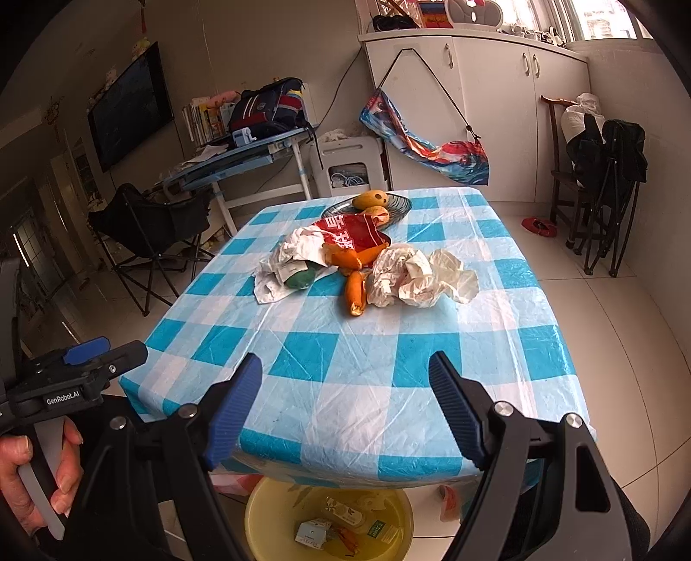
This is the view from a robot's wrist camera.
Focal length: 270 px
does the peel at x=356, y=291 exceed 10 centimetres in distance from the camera yes
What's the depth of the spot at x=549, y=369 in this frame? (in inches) 6.1 inches
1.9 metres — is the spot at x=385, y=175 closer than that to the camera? yes
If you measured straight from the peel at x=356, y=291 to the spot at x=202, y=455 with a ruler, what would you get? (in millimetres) 221 millimetres
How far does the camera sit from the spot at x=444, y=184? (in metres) 1.159 metres
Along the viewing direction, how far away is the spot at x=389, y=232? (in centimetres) 38.7 centimetres
